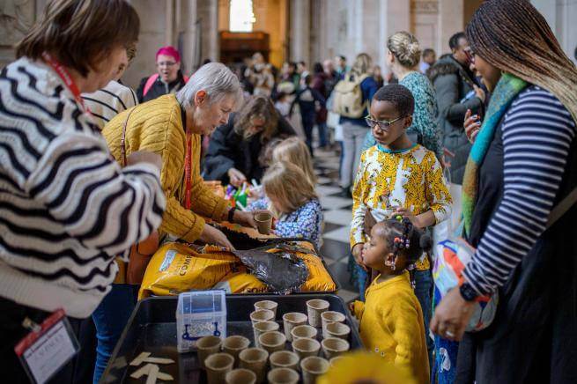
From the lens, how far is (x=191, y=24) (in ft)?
43.9

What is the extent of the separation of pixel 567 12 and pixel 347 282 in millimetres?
3601

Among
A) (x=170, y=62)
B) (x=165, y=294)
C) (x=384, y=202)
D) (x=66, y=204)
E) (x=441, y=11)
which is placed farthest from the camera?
(x=441, y=11)

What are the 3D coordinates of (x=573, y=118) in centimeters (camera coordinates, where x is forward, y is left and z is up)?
(150, -77, 20)

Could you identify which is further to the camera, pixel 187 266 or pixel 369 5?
pixel 369 5

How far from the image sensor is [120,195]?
1.33 m

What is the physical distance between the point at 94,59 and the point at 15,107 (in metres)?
0.25

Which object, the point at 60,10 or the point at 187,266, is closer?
the point at 60,10

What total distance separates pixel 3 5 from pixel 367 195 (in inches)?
205

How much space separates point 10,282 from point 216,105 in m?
1.25

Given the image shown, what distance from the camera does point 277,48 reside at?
29.5 metres

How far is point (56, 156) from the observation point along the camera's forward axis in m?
1.27

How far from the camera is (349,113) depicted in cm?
738

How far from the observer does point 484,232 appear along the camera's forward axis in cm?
173

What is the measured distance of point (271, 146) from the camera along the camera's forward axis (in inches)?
177

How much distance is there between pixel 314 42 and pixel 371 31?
36.8 feet

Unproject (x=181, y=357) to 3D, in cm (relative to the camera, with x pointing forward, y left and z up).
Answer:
(174, 34, -52)

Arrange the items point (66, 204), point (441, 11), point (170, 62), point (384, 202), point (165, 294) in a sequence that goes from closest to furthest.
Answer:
point (66, 204) → point (165, 294) → point (384, 202) → point (170, 62) → point (441, 11)

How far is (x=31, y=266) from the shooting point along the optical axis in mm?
1383

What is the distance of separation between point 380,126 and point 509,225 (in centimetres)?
121

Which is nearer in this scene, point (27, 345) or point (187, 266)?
point (27, 345)

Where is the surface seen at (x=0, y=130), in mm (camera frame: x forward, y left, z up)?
(1321, 687, 146)

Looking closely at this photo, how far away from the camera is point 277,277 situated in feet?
6.78
